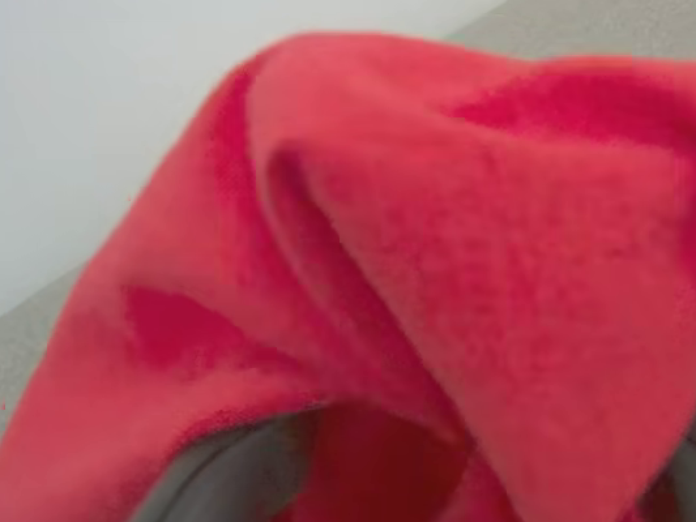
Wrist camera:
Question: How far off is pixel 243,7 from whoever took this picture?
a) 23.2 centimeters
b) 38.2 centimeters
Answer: b)

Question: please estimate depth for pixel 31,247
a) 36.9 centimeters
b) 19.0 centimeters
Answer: a)

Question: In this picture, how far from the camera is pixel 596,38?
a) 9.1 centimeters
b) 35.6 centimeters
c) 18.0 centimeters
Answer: b)

